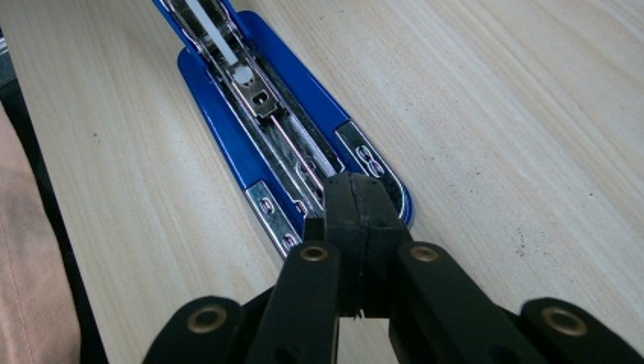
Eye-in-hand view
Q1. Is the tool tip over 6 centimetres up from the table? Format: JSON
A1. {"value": false}

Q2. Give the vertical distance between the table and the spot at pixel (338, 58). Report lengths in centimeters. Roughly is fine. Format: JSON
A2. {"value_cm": 0}

